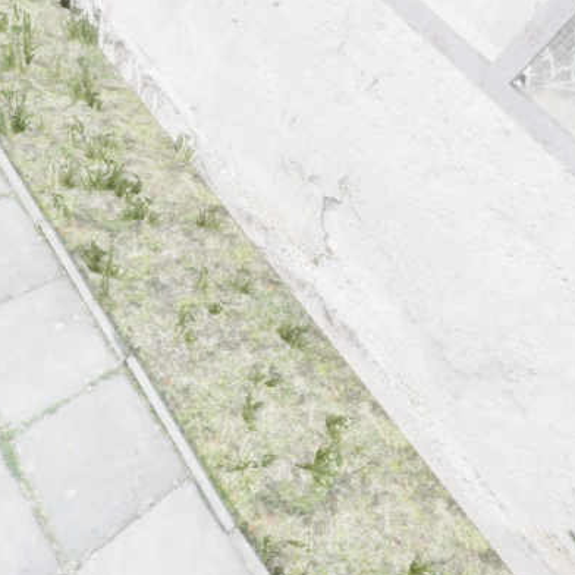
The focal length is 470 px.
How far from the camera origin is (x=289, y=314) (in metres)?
4.33

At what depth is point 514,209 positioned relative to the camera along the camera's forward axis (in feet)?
9.38

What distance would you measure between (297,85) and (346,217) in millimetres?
1114

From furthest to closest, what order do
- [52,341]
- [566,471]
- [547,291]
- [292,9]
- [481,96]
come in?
[52,341], [566,471], [292,9], [547,291], [481,96]

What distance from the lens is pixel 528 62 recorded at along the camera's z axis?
2.46m

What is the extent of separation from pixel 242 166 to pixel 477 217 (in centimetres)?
230

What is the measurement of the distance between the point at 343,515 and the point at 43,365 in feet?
8.92

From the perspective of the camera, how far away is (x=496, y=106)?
2.64 metres

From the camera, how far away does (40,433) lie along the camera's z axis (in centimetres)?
345

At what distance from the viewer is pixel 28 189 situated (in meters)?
4.25

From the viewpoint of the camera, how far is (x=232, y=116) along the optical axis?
4.25 metres

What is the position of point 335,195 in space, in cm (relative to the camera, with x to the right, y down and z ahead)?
(37, -76, 381)

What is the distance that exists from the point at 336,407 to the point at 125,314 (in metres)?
2.09

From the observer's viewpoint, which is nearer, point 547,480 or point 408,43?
point 408,43

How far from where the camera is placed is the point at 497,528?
4.31 m

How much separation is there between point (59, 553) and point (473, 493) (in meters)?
3.28

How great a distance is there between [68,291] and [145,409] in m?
1.24

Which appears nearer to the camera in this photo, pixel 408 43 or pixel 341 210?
pixel 408 43

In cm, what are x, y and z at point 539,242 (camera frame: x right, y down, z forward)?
(144, -28, 286)

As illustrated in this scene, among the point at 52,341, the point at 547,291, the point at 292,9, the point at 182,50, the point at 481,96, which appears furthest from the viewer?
the point at 182,50

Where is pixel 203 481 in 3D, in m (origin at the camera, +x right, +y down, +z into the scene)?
(-0.65, 1.44, 3.64)

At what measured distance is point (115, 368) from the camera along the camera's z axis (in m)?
3.86
